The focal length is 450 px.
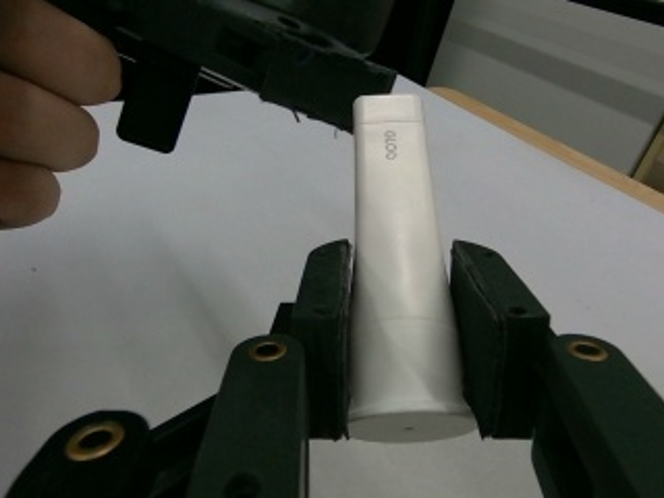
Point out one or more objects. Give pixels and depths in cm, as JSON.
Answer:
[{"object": "smooth white plastic tube", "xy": [401, 258], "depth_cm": 8.3}]

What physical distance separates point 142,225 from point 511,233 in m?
0.246

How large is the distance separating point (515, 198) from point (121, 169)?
30.0 cm

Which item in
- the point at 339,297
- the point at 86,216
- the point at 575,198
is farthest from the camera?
the point at 575,198

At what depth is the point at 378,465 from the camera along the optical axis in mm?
175

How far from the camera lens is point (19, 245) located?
255 mm

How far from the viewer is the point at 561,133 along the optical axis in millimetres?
1424

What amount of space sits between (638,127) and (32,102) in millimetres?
1502

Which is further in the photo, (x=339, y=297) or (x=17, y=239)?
(x=17, y=239)

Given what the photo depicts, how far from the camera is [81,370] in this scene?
19.8cm

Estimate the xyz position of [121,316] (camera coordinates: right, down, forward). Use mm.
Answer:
(-100, 32, 223)

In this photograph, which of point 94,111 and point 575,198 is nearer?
point 575,198

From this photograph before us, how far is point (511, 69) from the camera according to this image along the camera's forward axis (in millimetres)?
1502

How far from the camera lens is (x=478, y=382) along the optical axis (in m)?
0.070

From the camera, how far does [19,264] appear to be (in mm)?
244

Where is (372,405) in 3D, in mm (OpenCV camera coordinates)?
(7, 25, 71)

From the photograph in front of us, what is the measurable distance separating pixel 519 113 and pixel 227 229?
1.505 m

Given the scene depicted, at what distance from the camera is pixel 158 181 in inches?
12.68
